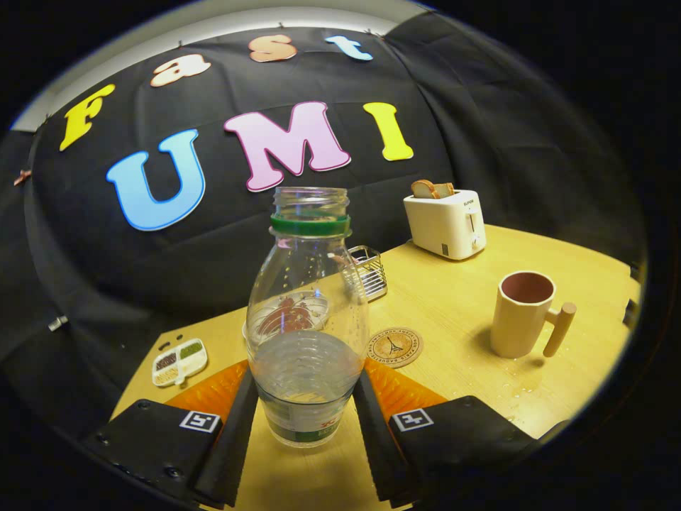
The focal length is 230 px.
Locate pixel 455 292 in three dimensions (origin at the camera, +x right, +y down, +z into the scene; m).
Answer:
(0.228, 0.080, 0.414)

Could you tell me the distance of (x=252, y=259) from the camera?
0.64 metres

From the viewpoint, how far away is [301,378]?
9.0 cm

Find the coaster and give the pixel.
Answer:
[393, 347]

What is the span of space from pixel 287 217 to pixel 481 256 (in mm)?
574

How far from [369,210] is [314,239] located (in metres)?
0.72

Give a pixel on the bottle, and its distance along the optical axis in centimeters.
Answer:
(303,319), 8.8 centimeters

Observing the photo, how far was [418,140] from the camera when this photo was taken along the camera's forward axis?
88.0 cm

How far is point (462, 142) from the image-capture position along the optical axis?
3.046 feet

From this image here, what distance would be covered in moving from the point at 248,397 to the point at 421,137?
3.746 ft

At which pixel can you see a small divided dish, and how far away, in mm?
(179, 362), 342 mm

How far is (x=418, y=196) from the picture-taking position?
586mm

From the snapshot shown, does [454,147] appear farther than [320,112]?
Yes

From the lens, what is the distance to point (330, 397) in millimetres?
96

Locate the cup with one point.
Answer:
(522, 313)

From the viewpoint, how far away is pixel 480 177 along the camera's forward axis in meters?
0.97

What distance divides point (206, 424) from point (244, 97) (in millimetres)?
873

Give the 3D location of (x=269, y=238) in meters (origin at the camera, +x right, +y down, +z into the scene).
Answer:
(-0.203, -0.057, 0.650)

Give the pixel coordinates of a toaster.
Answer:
(445, 221)

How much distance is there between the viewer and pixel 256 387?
0.339 ft

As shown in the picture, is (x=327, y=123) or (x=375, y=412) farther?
(x=327, y=123)

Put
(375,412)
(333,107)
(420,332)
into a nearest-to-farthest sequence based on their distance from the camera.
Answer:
(375,412)
(420,332)
(333,107)

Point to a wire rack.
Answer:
(369, 270)
